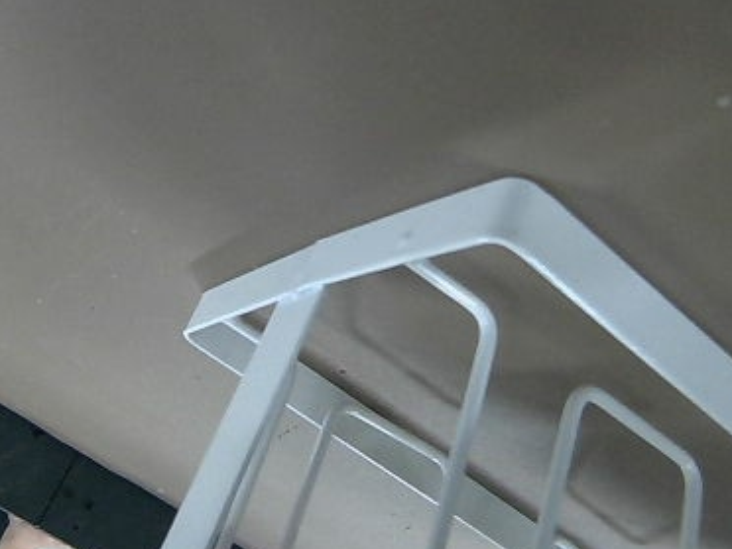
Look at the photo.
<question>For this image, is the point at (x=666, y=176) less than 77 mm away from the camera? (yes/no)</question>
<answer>No.</answer>
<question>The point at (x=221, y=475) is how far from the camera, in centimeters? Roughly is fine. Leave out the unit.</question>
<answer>19</answer>
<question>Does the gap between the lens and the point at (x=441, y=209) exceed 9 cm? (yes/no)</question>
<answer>Yes.</answer>
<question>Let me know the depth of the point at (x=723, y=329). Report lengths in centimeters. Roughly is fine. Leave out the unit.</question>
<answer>18</answer>
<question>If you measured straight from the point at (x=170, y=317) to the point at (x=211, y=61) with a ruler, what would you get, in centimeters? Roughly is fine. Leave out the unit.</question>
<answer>14</answer>
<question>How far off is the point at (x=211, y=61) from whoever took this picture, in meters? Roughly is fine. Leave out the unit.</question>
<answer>0.17</answer>
